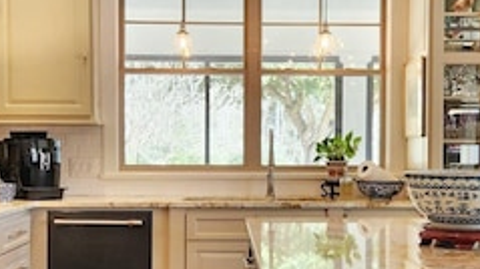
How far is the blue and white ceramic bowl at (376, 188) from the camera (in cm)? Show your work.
Edge pixels: (355, 183), (404, 185)
Actual size ≈ 20.1 cm
Size in pixels = √((404 - 355)² + (185 - 183)²) = 49 px
Focal length ≈ 790 px
Distance from the camera = focal length × actual size / size in pixels = 790 × 20.1 / 49 = 324.1 cm
